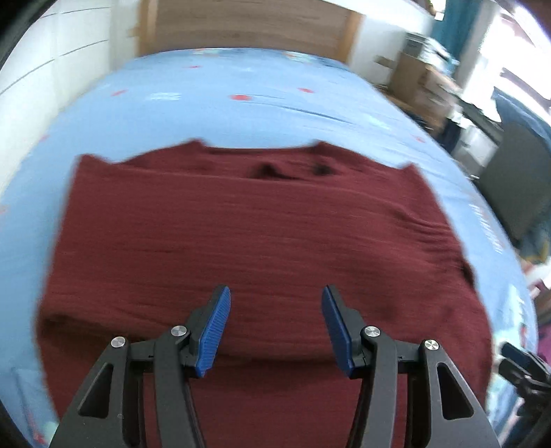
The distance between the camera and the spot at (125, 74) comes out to 62.5 cm.
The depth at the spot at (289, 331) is 14.3 cm.
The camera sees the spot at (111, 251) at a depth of 15.1 cm.
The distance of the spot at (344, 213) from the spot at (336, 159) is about 13.2 cm.
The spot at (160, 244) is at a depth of 16.7 cm.
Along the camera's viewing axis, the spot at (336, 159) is 31.7 cm out.
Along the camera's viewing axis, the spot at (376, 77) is 145.8 cm out.
